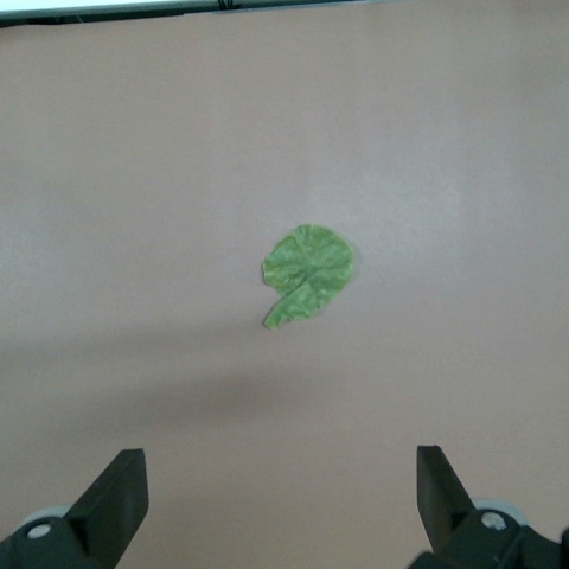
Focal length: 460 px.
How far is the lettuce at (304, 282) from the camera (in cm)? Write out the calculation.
Actual size ≈ 10.1 cm
Endpoints: (272, 250), (327, 305)
Size in the image = √((327 - 272)² + (305 - 250)²) = 78 px
Depth = focal length × actual size / size in the image = 460 × 10.1 / 78 = 59.6 cm
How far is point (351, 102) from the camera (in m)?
0.60
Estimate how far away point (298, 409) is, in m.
0.61
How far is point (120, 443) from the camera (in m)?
0.60
